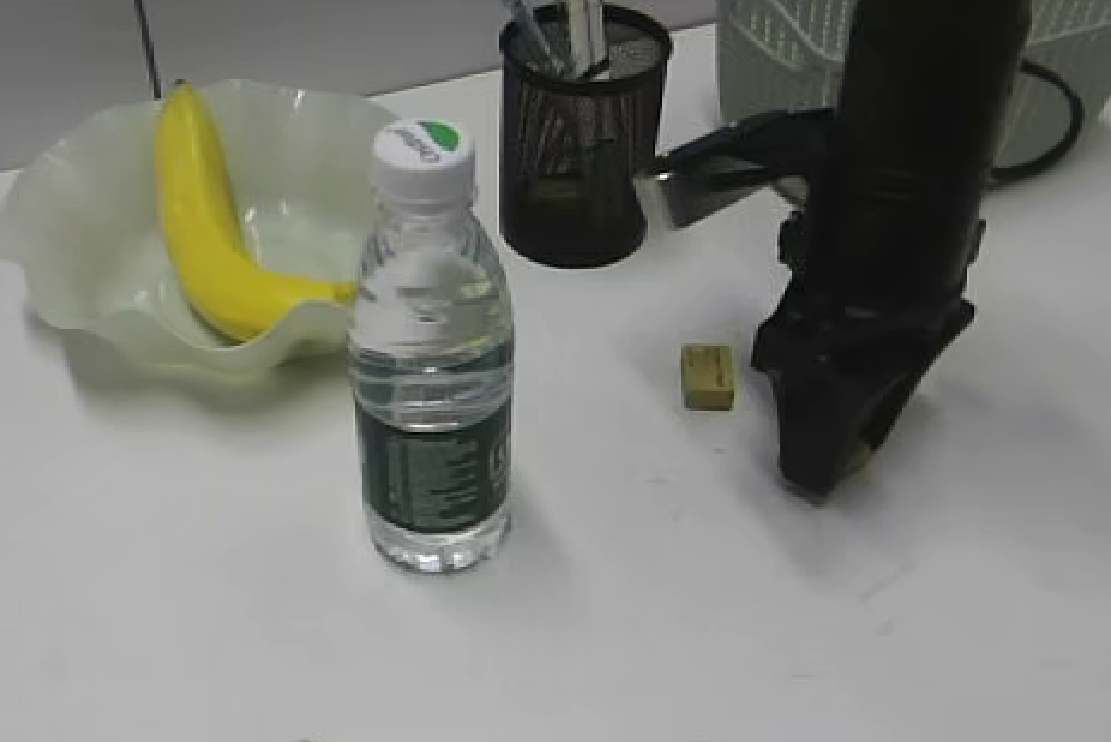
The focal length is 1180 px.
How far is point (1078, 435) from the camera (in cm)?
50.8
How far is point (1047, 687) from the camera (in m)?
0.42
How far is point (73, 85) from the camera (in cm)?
65.2
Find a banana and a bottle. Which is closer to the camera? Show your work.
Banana: pixel (238, 296), depth ≈ 53.0 cm
Bottle: pixel (430, 332), depth ≈ 37.0 cm
Compare the depths: 37.0 < 53.0
Closer to the camera: bottle
